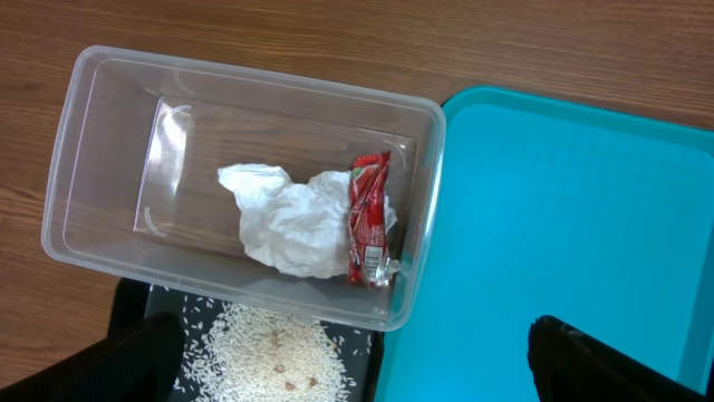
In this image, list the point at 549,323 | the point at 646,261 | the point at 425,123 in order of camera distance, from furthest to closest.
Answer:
1. the point at 646,261
2. the point at 425,123
3. the point at 549,323

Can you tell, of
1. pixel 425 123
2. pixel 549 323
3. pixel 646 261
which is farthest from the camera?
pixel 646 261

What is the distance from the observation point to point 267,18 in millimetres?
398

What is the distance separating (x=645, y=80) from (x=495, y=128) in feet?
0.520

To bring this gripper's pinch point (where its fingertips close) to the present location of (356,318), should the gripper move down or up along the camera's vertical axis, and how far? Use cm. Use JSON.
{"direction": "down", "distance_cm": 5.9}

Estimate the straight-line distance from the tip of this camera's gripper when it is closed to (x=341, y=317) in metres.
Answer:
0.199

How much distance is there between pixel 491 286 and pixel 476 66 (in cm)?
22.9

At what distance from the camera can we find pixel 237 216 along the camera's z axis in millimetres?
392

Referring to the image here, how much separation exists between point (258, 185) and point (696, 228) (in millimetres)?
443

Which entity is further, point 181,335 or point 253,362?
point 253,362

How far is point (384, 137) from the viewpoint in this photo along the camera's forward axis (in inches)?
14.99

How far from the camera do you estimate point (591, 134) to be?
0.368 metres

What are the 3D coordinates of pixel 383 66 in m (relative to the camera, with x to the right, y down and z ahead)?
(0.026, -0.143, 0.386)

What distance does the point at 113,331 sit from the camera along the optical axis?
36.4 centimetres

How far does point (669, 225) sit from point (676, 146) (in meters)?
0.079

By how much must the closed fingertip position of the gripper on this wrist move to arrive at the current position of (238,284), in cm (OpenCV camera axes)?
(-10.5, 4.0, 22.4)

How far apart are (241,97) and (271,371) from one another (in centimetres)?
28.5

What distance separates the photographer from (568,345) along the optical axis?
79mm

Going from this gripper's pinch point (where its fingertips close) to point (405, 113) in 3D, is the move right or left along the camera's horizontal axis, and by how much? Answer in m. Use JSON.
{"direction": "right", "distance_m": 0.041}

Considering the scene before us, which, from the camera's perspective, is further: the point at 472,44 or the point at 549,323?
the point at 472,44

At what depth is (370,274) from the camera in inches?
13.28

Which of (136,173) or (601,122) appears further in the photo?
(136,173)

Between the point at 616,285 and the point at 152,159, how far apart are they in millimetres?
506

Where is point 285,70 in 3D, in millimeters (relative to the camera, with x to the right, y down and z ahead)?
(-80, -141, 394)

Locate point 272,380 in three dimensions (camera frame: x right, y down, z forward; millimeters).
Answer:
(-90, 189, 380)

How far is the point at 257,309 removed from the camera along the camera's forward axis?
385 millimetres

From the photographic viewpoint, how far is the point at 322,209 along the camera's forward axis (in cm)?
34.6
